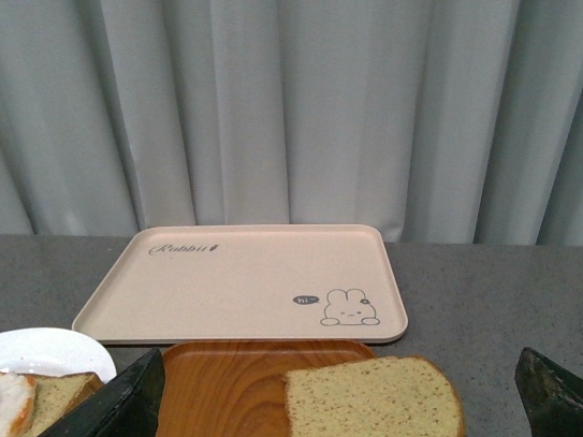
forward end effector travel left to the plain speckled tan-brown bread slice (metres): 0.16
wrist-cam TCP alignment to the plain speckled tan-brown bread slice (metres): 0.05 right, 0.21 down
